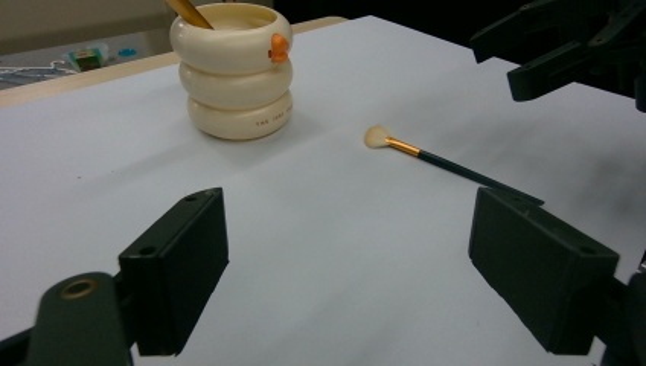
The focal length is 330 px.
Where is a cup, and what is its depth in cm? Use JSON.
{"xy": [236, 72], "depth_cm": 26.5}
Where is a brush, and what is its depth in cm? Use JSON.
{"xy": [378, 139], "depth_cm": 32.2}
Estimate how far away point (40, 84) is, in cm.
42.2
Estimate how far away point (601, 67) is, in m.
0.197
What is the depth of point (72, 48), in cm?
179.6
